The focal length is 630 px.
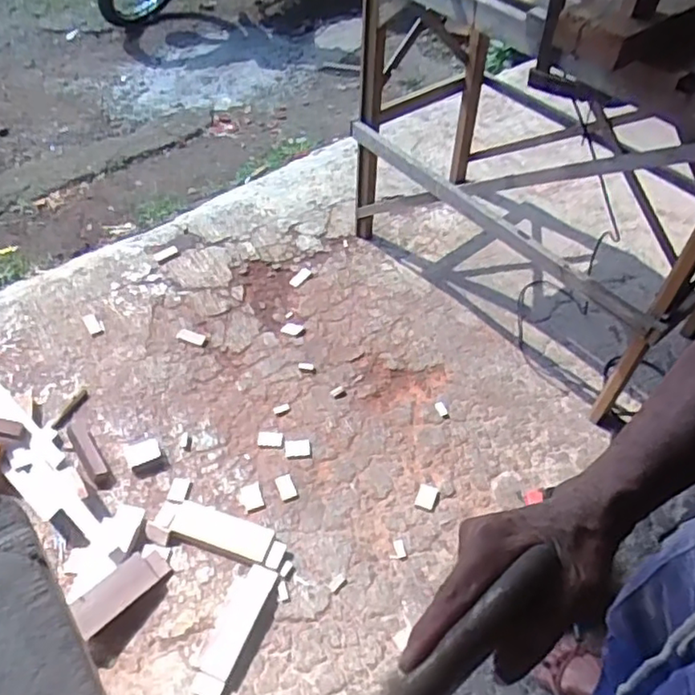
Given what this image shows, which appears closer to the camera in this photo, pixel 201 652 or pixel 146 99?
pixel 201 652

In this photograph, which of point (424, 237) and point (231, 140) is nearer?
point (424, 237)

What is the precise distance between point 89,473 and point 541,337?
3.811ft

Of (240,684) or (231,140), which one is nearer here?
(240,684)

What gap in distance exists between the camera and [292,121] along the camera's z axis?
246.0 cm

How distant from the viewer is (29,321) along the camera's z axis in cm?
167.2

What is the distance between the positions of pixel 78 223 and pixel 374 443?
1270mm

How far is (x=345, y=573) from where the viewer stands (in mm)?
1289

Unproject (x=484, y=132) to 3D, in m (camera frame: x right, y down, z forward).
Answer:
(0.483, -0.758, 2.225)

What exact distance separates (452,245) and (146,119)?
1.390 m

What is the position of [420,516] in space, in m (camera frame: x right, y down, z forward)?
(0.159, 0.367, 1.368)

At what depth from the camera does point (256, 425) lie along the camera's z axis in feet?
4.923

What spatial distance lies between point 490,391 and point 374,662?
27.15 inches

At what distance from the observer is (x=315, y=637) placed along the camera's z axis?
1.212 metres

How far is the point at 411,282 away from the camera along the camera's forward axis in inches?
70.51

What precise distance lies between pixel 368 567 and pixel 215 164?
1.518m

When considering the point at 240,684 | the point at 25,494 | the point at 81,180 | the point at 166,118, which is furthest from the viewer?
the point at 166,118

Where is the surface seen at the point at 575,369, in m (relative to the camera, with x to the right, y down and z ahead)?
(0.583, 0.056, 1.610)

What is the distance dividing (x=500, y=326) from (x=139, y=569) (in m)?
1.068

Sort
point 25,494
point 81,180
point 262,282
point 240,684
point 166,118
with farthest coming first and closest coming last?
point 166,118 > point 81,180 > point 262,282 > point 25,494 > point 240,684

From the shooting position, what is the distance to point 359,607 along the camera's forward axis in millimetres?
1249

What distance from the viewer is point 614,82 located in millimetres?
992

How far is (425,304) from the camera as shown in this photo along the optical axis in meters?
1.742
